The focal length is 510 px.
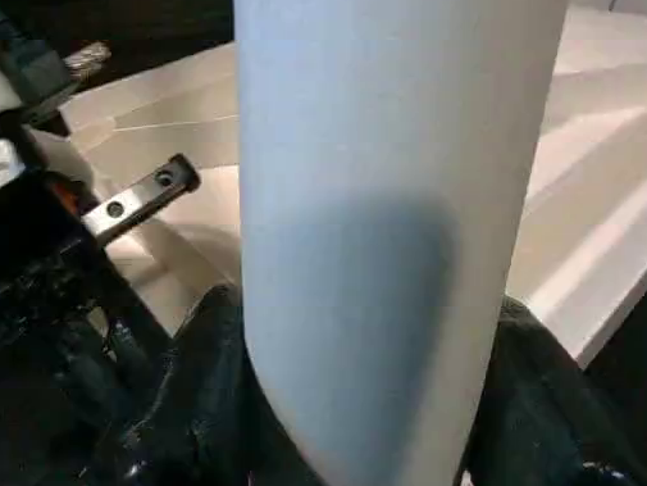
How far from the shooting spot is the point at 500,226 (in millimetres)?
65

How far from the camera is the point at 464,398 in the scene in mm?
74

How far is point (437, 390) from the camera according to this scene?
0.231 ft

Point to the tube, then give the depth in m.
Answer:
(393,241), 0.061 m

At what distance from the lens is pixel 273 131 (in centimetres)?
6.2

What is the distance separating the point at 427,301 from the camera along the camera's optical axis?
0.064m

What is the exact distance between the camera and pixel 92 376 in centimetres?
19.0

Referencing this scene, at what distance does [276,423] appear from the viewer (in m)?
0.076

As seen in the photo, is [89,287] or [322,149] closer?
[322,149]

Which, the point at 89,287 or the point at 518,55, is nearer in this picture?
the point at 518,55

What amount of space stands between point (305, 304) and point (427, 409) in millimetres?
24

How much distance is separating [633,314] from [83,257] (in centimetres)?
25.3

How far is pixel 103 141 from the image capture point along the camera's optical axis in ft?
1.173

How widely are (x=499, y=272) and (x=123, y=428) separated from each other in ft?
0.174

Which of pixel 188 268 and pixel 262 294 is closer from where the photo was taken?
pixel 262 294

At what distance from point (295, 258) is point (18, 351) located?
8.51 inches

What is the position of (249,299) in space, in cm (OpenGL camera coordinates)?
(-1.1, -0.9, -7.5)

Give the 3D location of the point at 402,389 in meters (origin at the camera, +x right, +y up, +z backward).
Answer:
(0.011, -0.020, -0.069)
